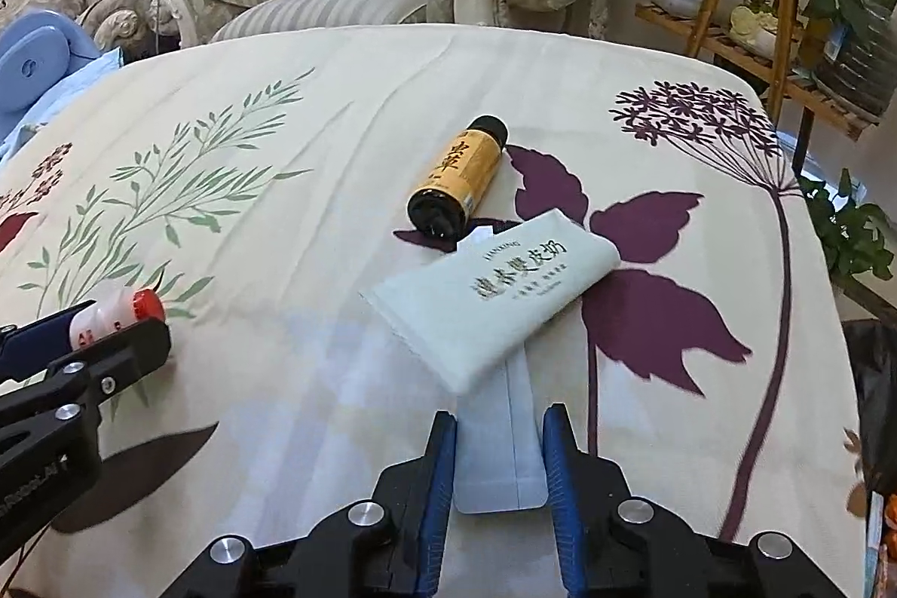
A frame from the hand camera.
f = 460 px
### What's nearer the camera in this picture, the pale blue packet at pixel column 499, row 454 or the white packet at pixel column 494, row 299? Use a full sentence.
Of the pale blue packet at pixel column 499, row 454 and the white packet at pixel column 494, row 299, the lower depth value goes to the pale blue packet.

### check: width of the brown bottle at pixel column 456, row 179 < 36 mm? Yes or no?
Yes

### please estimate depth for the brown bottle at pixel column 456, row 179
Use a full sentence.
The camera sees the brown bottle at pixel column 456, row 179 at a depth of 172 mm.

